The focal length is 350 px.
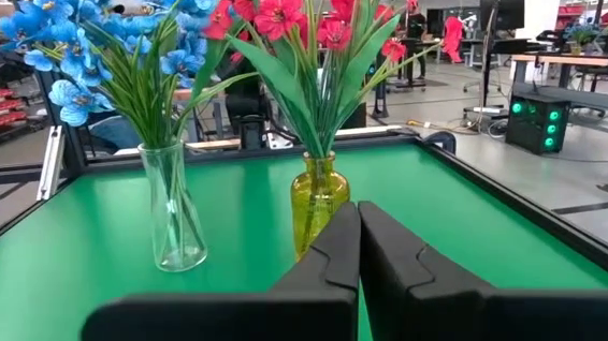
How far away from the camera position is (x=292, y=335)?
0.04m

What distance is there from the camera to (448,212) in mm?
483

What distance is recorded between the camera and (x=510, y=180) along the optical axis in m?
2.49

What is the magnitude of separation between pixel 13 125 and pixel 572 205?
17.605ft

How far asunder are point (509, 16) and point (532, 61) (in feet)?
1.80

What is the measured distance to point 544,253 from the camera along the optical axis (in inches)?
14.97

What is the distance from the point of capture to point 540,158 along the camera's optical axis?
2.85 metres

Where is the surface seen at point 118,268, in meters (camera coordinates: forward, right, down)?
(0.410, -0.214, 0.114)

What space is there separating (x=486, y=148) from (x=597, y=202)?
1.12m

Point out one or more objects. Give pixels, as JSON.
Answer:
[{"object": "blue flowers", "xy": [92, 45]}]

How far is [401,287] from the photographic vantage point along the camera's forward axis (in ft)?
0.20

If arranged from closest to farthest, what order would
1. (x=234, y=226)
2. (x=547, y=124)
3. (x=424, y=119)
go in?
(x=234, y=226) < (x=547, y=124) < (x=424, y=119)

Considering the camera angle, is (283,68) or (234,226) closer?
(283,68)

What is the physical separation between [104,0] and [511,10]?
394.9cm

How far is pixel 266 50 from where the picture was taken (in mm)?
259

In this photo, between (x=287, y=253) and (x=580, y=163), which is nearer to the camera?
(x=287, y=253)

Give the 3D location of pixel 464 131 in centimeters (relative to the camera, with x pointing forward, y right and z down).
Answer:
(365.1, 173.6, -42.3)

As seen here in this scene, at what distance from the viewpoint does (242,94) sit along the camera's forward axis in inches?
27.31
